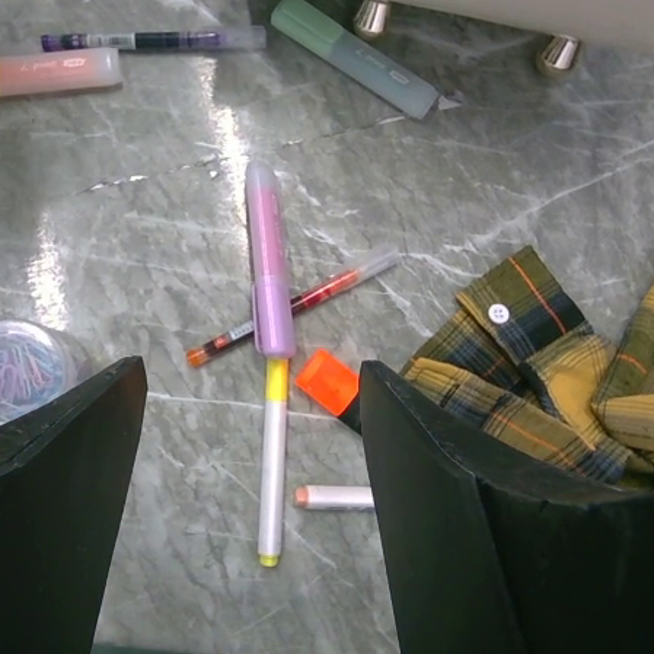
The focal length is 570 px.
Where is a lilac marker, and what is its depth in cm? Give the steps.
Pixel: (276, 341)
Opposite edges: (263, 164), (276, 357)
Apparent size = √((276 - 263)² + (357 - 164)²) = 193 px
Physical size ≈ 11.7 cm
Depth = focal length · physical size / apparent size = 570 · 11.7 / 193 = 34.6 cm
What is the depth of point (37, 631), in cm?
8.5
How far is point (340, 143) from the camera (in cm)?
36.8
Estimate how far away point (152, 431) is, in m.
0.34
